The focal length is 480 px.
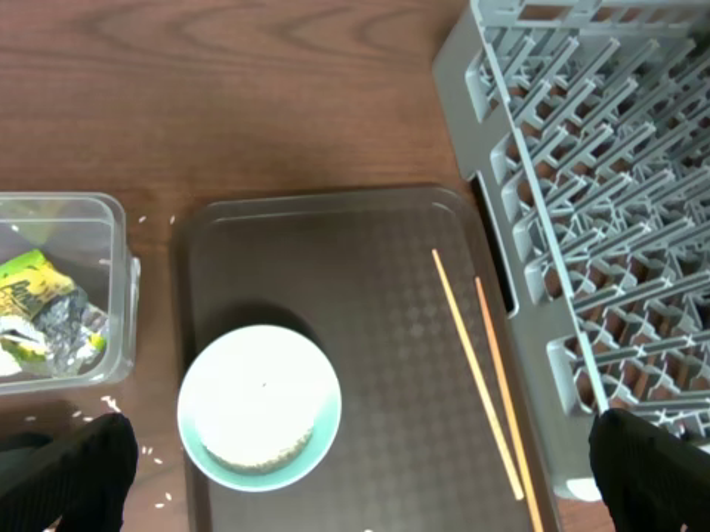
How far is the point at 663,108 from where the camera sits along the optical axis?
57.0 cm

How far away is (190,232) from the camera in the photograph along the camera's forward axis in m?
0.436

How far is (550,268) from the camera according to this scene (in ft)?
1.382

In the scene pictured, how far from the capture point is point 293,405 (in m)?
0.398

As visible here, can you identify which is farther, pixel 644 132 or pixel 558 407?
pixel 644 132

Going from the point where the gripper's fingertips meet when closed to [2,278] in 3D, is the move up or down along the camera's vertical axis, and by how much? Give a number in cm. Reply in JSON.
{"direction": "up", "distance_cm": 2.4}

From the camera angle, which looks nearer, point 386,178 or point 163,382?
point 163,382

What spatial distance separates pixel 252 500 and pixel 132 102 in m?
0.382

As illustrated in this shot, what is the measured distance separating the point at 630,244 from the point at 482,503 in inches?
12.54

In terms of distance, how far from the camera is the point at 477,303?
46.8 cm

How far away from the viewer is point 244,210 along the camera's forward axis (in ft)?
1.488

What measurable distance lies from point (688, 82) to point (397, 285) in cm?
45.0

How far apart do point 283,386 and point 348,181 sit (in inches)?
8.38

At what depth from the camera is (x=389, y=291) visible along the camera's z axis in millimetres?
456

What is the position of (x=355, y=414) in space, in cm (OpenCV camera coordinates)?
(0.1, 12.8, 41.5)

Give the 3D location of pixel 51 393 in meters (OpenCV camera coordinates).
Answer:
(-0.237, 0.100, 0.376)

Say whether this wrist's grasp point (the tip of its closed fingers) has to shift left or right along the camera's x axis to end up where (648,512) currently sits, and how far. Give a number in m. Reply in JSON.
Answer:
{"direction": "right", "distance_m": 0.050}

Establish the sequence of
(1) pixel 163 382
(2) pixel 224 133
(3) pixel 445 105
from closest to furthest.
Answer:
(1) pixel 163 382 → (2) pixel 224 133 → (3) pixel 445 105

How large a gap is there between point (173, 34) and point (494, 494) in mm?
548

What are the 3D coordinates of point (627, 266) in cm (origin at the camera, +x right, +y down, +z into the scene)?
(29.1, 0.1, 50.5)

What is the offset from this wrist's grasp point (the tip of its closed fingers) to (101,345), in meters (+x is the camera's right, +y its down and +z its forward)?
(-0.174, 0.020, 0.235)

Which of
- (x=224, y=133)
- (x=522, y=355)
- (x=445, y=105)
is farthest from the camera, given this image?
(x=445, y=105)

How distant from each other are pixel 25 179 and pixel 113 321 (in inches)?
8.22

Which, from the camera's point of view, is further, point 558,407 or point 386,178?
point 386,178

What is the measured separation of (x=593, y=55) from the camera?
544mm

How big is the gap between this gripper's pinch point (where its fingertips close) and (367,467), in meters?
0.336

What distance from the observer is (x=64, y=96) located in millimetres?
458
